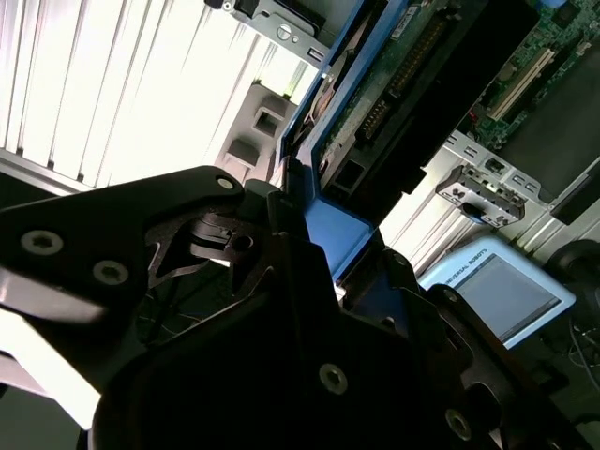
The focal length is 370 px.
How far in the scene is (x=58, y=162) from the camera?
494 millimetres

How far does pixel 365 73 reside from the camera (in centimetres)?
14.9

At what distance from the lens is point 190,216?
9.5 cm

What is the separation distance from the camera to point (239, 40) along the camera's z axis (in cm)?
41.7

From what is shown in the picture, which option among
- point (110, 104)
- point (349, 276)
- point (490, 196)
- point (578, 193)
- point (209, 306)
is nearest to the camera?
point (349, 276)

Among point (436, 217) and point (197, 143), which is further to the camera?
point (436, 217)

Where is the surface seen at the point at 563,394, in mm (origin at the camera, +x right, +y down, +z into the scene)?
(1445, 933, 2001)

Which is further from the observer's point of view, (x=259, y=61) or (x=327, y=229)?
(x=259, y=61)

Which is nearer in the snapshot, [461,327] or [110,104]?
[461,327]

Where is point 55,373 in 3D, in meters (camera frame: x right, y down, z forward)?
(-0.043, 0.027, 0.065)

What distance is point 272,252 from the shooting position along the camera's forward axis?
0.097 metres

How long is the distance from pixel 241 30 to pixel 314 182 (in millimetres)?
346

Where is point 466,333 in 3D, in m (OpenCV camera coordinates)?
(0.051, 0.034, 0.112)

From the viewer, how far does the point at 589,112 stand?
351 mm

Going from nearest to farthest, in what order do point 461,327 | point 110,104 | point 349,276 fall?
point 461,327 → point 349,276 → point 110,104

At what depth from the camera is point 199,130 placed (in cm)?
47.1

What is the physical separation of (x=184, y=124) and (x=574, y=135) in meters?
0.427

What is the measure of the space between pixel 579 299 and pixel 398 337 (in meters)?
0.621

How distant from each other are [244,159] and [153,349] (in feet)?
1.296

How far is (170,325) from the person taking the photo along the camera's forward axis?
1758 mm

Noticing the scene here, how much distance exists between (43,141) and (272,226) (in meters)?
0.508

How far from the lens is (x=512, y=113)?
436mm

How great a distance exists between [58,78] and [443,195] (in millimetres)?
463
